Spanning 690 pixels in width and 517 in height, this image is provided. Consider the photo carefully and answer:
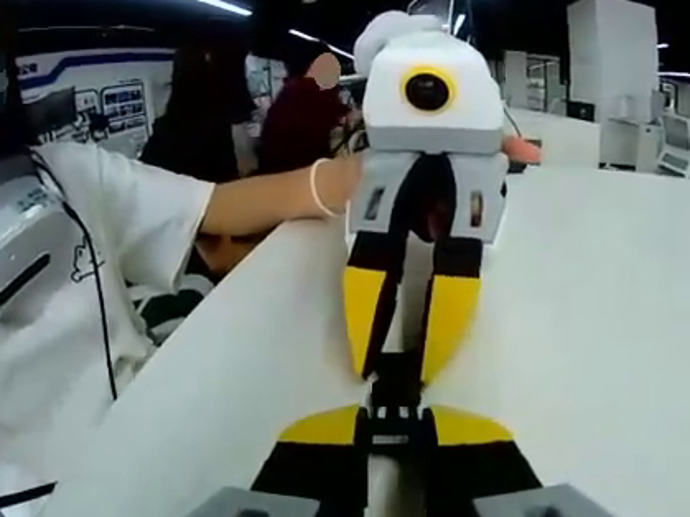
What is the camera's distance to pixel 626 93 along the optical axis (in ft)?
9.768

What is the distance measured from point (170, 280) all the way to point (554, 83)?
5.699 m

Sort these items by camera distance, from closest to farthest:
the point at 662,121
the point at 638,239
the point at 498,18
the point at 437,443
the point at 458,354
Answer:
1. the point at 437,443
2. the point at 458,354
3. the point at 638,239
4. the point at 662,121
5. the point at 498,18

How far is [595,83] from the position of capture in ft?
10.649

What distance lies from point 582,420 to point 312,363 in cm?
12.7

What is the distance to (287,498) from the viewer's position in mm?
59

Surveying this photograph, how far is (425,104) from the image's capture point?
0.607ft

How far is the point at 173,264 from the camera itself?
1.433 feet

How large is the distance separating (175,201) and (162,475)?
373 millimetres

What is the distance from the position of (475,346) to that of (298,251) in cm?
17.9

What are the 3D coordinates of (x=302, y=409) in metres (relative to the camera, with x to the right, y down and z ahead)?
(-0.020, 0.065, 0.140)

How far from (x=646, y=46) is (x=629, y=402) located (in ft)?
17.381

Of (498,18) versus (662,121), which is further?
(498,18)

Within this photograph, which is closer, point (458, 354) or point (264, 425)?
point (264, 425)

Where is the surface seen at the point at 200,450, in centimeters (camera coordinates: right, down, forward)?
(-6.4, 7.9, 12.2)

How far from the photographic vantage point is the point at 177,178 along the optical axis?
42.7 centimetres

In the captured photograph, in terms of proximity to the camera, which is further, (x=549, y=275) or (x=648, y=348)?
(x=549, y=275)

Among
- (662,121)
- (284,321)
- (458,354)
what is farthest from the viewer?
(662,121)

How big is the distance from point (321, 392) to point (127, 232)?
1.228ft

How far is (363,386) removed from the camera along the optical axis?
0.485 feet

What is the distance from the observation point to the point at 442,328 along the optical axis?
0.484 feet

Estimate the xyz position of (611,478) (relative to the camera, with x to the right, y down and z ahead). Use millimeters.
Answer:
(90, 79, 76)

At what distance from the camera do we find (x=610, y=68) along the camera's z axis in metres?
2.961
